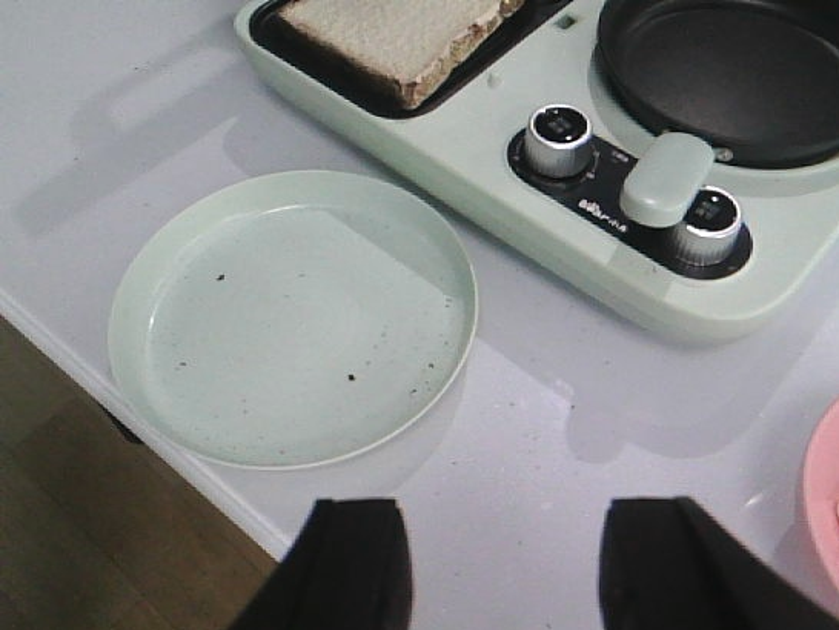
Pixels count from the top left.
1. Would the test x < width / 2 evaluate to true for the green plate near (292, 314)? Format: JSON
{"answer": "yes"}
2. Would cropping away the left half of this picture keep the part of the green plate near (292, 314) in view? Format: JSON
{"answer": "no"}
